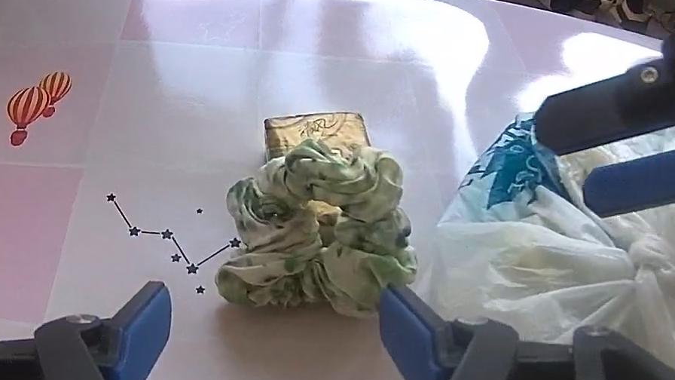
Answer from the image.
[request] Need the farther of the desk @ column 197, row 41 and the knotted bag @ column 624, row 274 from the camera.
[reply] The desk.
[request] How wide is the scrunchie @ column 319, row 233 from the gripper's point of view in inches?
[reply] 3.0 inches.
